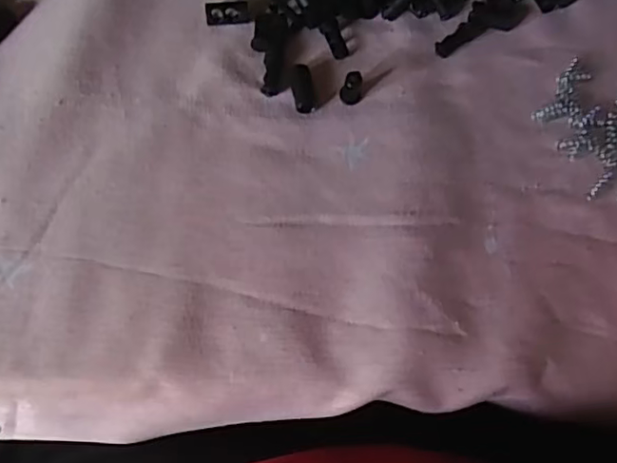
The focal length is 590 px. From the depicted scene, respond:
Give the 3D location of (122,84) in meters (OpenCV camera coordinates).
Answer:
(-0.076, -0.060, 0.243)

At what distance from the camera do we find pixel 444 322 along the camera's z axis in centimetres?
20.9

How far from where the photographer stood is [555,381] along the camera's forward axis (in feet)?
0.68

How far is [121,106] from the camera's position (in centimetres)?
24.0

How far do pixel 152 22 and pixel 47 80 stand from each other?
0.05m

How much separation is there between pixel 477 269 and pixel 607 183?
0.06 meters

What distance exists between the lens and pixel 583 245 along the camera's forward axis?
222 millimetres

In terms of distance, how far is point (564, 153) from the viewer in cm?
23.4

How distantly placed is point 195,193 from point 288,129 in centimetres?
4.5

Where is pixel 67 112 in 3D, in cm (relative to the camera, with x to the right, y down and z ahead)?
(-9.6, -4.7, 23.7)

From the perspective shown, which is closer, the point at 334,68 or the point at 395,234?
the point at 395,234

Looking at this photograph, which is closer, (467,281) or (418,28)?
(467,281)

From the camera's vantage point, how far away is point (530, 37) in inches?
9.89

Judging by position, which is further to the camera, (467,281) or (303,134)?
(303,134)

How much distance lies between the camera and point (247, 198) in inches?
9.00

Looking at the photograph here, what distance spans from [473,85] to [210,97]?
0.356 ft

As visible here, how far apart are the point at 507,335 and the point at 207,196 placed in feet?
0.40

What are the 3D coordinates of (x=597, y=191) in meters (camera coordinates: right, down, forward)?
(0.112, -0.015, 0.228)

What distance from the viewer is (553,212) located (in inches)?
8.92

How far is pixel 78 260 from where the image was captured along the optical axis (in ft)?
0.72
